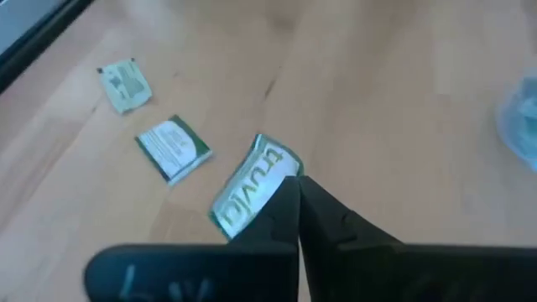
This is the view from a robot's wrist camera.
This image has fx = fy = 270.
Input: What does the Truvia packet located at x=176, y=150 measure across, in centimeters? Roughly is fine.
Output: Approx. 4 centimetres.
